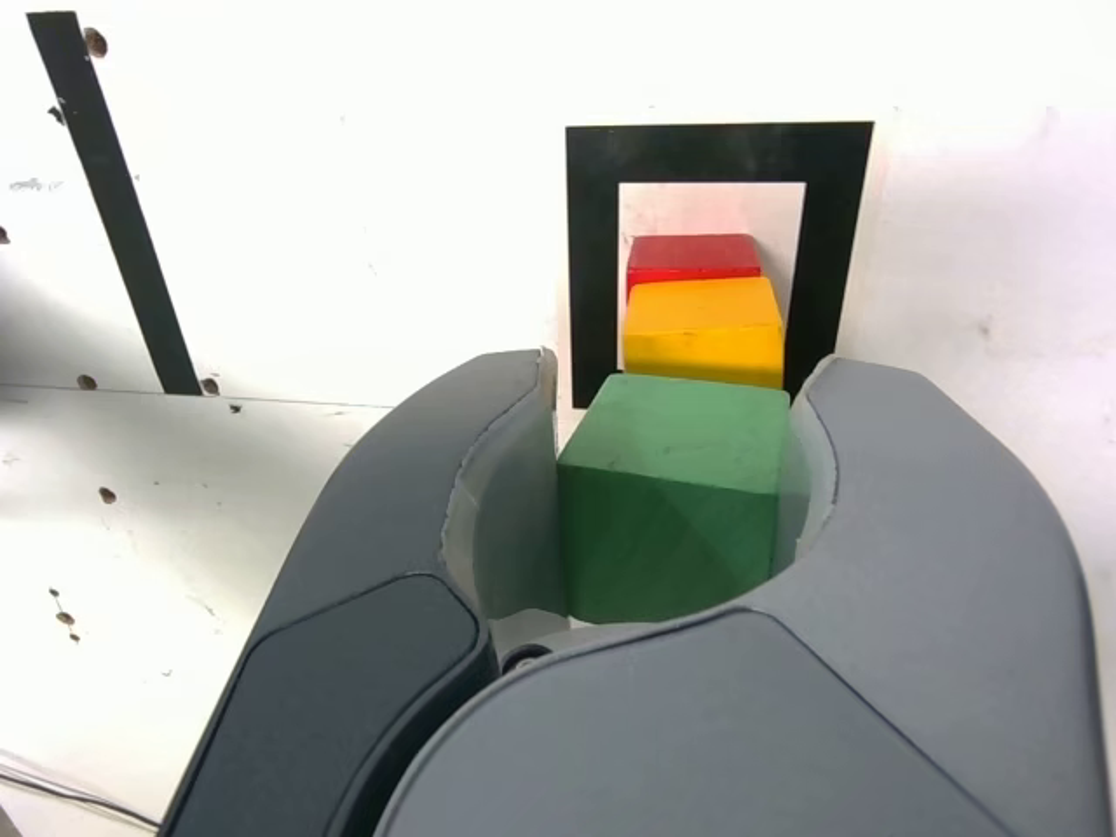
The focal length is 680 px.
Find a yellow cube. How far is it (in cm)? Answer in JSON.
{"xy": [705, 332], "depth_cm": 17.1}
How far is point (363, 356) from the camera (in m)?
0.28
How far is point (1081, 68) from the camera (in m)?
0.20
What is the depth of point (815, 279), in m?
0.24
